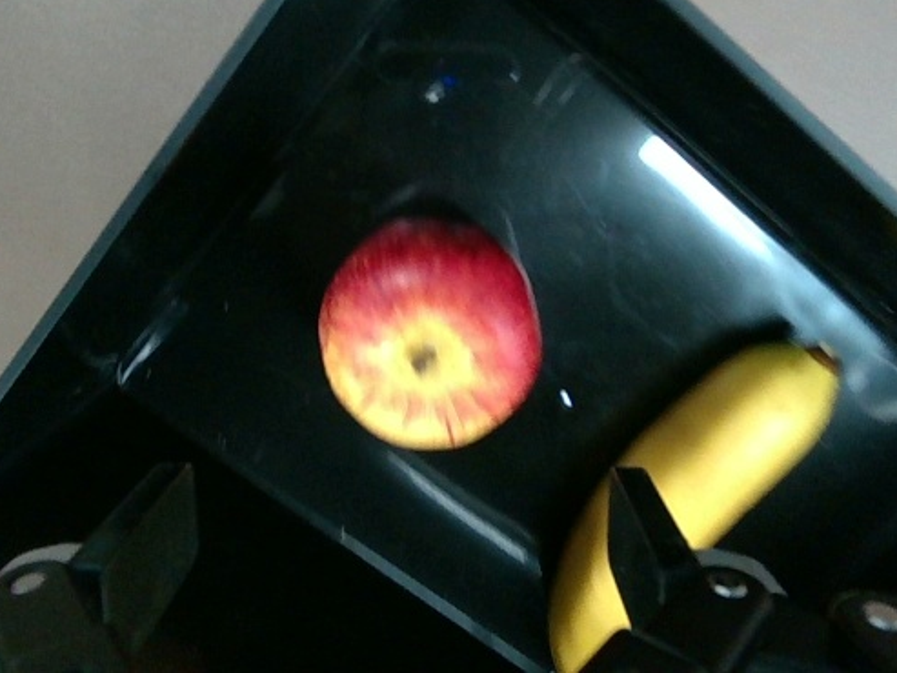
- TCP delta to the apple: right 6 mm, up 32 mm and forward 49 mm
- the banana lateral side: right
- the banana z-depth: 247 mm
